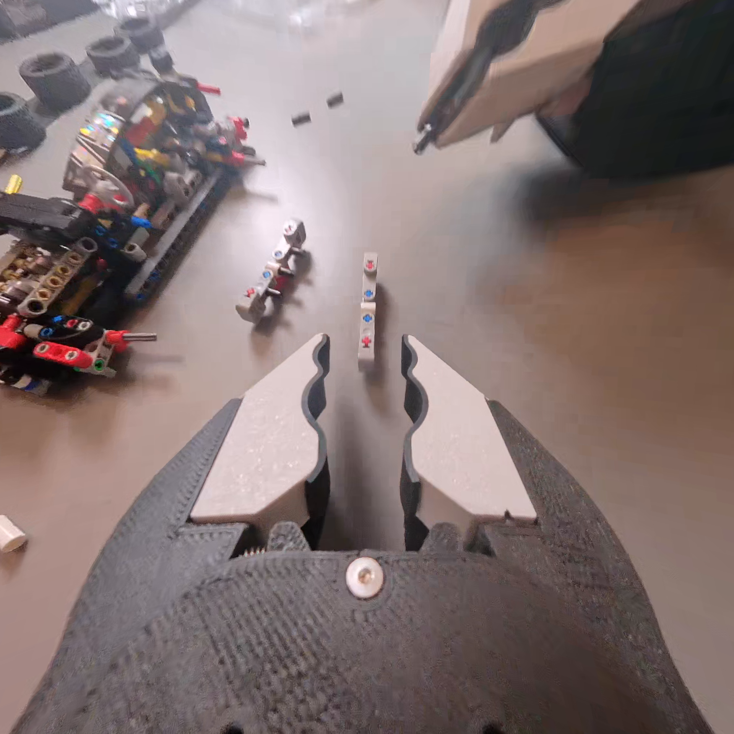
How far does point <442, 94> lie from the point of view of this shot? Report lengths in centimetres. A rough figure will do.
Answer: around 12 centimetres
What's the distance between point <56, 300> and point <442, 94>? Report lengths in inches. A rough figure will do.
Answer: around 8 inches
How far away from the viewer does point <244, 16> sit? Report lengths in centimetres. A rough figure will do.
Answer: around 35 centimetres
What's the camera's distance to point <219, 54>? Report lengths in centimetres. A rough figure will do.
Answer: around 31 centimetres
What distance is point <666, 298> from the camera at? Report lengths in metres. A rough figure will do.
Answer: around 0.18 metres
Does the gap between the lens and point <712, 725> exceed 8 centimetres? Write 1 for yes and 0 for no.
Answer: 1
